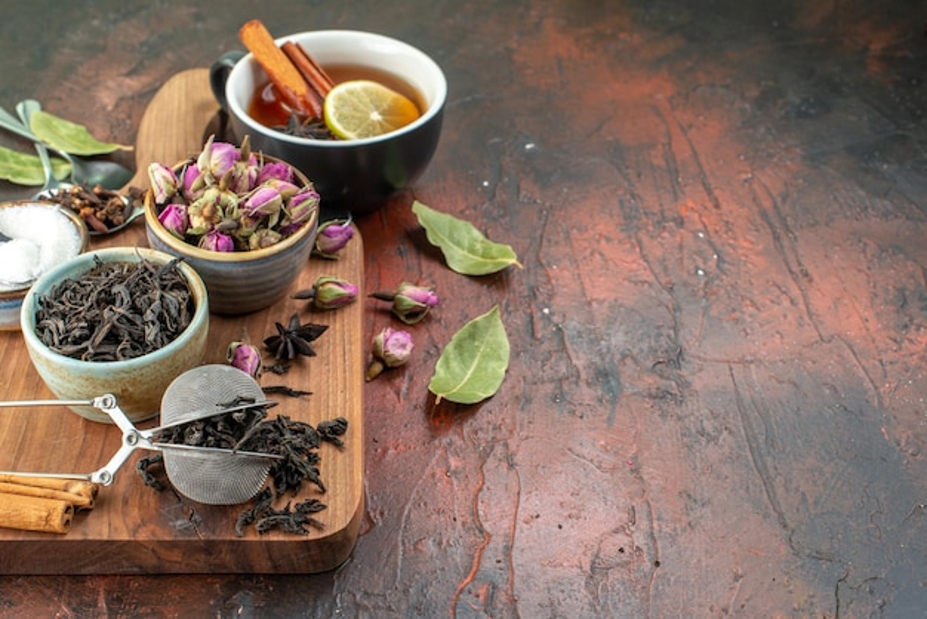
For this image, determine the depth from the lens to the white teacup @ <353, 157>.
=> Its depth is about 68.2 cm.
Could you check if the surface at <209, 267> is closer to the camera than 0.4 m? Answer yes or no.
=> No
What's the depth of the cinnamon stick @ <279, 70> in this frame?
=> The depth is 71.5 cm.
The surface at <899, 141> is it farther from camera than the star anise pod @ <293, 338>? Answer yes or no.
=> Yes
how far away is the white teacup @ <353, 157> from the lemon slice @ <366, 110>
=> It comes to 3.5 cm.
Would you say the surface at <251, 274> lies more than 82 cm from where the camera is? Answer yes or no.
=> No
